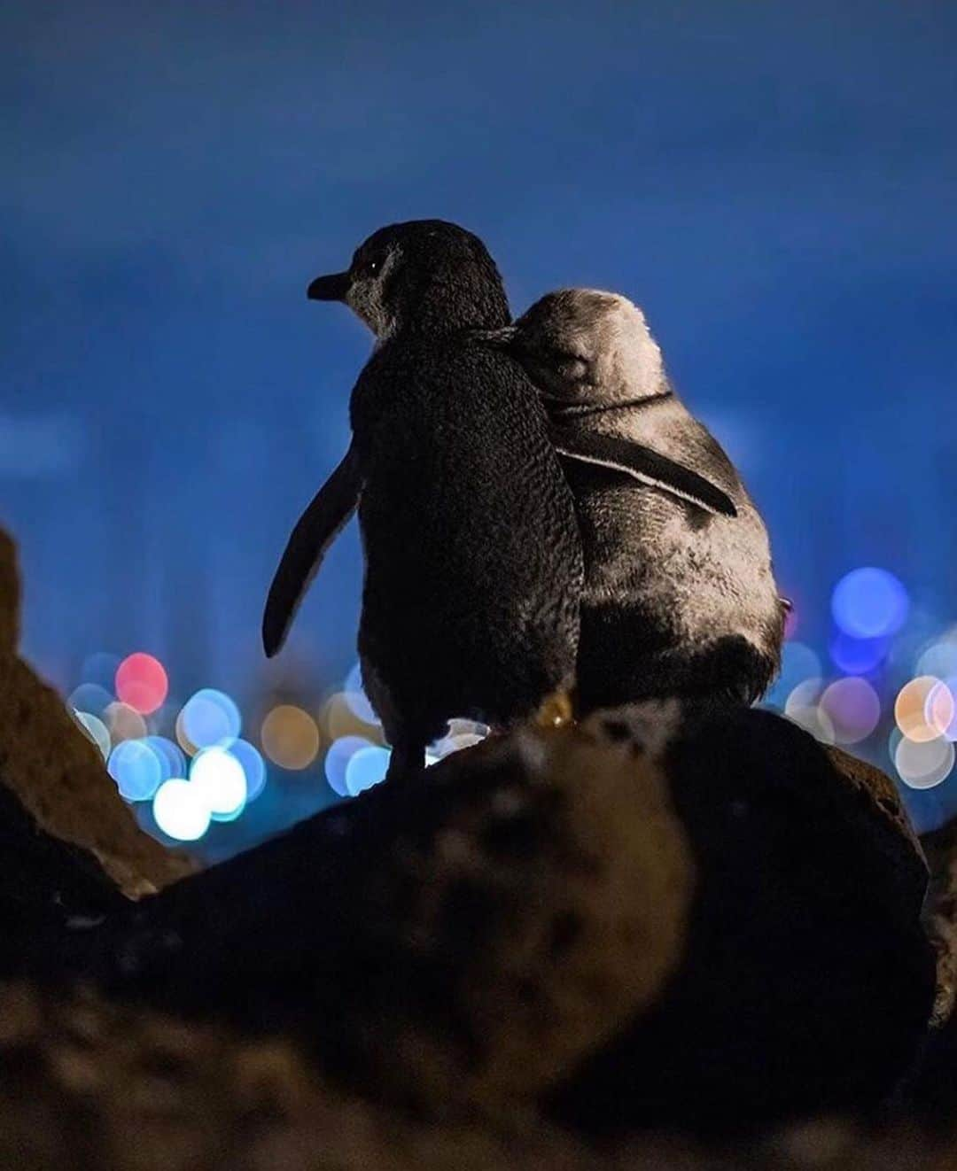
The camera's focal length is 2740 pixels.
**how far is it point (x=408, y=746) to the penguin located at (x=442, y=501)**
approx. 0.15 meters

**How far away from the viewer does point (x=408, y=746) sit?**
approx. 1.63 meters

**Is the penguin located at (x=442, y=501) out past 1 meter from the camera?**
yes

